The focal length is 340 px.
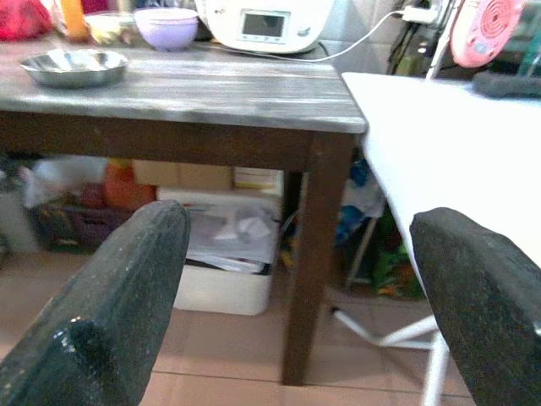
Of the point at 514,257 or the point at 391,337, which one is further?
the point at 391,337

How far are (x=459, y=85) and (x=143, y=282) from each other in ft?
2.560

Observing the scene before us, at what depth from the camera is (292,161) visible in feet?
1.714

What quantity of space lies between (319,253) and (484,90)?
0.426 m

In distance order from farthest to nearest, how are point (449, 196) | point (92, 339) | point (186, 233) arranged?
1. point (449, 196)
2. point (186, 233)
3. point (92, 339)

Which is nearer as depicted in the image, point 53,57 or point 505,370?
point 505,370

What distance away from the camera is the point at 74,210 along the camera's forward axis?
115.7 cm

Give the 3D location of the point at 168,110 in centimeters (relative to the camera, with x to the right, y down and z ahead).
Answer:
(-13.6, -11.8, 45.7)

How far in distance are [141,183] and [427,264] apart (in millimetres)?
1093

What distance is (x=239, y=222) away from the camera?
3.251 feet

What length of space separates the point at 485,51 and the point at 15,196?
4.414ft

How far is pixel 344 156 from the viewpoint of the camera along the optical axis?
0.502 m

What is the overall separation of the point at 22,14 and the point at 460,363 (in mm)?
1048

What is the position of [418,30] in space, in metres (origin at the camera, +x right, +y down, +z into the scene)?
(0.359, -0.408, 0.831)

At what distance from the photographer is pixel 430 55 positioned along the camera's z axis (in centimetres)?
74.6

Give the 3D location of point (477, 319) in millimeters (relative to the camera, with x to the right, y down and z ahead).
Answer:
(43, 25, 71)

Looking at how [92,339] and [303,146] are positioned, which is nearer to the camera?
[92,339]

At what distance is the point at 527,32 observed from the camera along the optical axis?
0.711m

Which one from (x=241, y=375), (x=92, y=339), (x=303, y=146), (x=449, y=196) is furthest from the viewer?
(x=241, y=375)

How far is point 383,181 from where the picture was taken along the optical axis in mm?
399

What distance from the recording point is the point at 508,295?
62 millimetres

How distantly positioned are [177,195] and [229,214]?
18.4 centimetres

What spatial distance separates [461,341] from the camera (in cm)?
7.6
